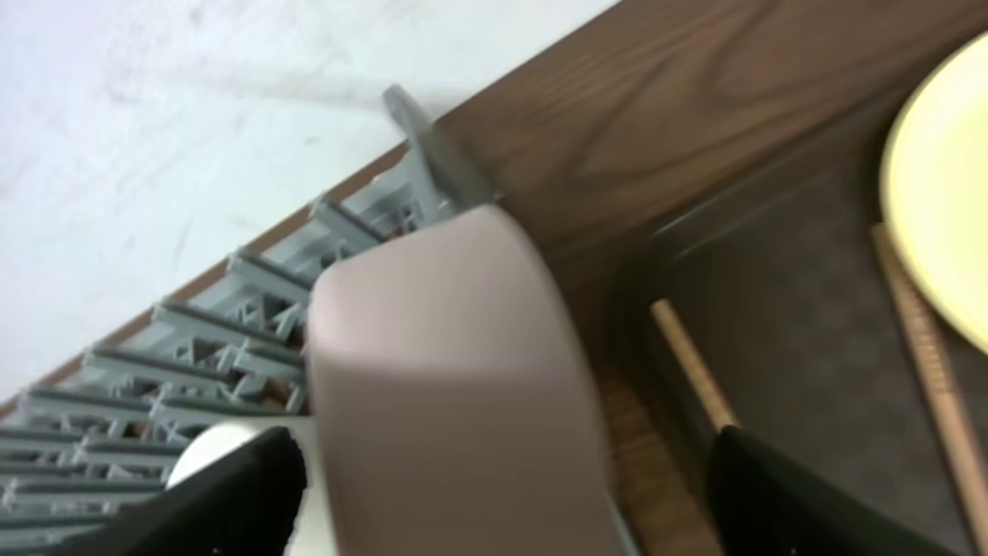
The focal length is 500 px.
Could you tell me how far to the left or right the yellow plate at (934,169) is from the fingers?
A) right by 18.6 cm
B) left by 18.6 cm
A) right by 18.6 cm
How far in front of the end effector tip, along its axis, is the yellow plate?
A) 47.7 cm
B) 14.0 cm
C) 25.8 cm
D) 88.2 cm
B) 14.0 cm
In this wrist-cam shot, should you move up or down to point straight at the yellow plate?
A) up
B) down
A) up
